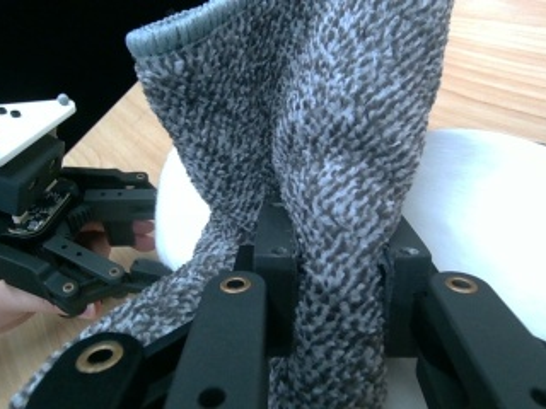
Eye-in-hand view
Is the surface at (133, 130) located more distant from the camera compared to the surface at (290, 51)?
Yes

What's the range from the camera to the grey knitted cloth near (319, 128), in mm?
79 mm

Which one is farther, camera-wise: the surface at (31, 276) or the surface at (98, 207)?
The surface at (98, 207)

